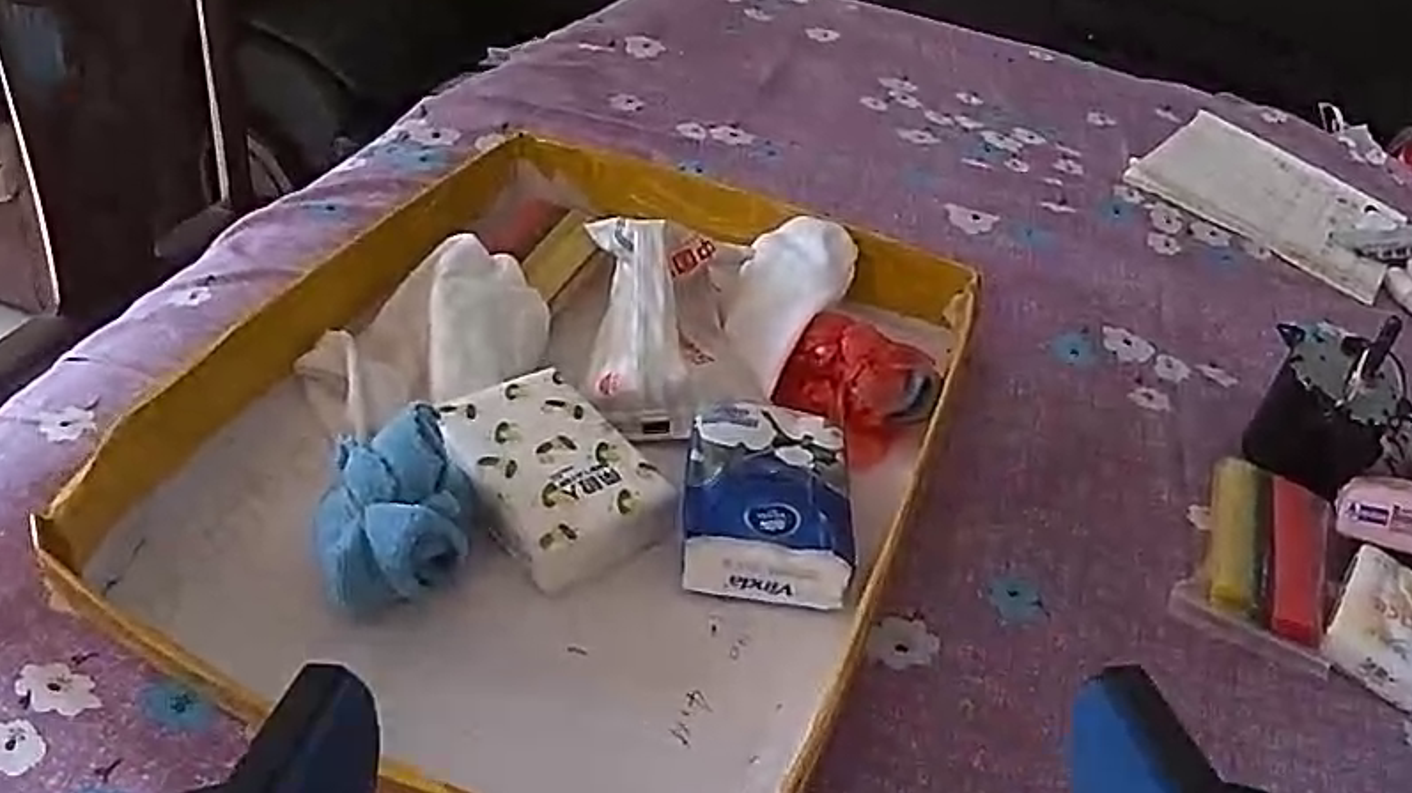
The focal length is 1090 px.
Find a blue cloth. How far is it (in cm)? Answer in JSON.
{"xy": [390, 519], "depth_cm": 30.0}
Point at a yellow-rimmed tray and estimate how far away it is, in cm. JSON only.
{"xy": [626, 733], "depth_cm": 29.9}
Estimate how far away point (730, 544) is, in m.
0.335
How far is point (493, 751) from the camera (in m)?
0.287
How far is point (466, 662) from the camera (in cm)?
31.0
